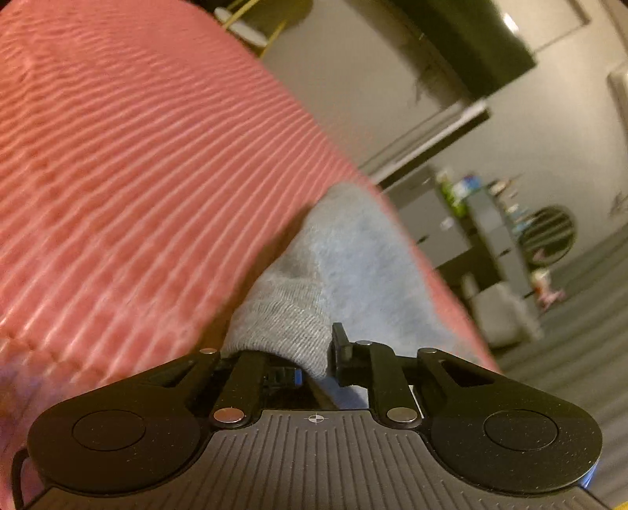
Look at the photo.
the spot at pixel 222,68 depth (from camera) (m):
0.310
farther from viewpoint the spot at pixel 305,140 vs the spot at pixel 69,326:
spot at pixel 305,140
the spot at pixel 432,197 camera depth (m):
1.312
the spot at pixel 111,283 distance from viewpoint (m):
0.125
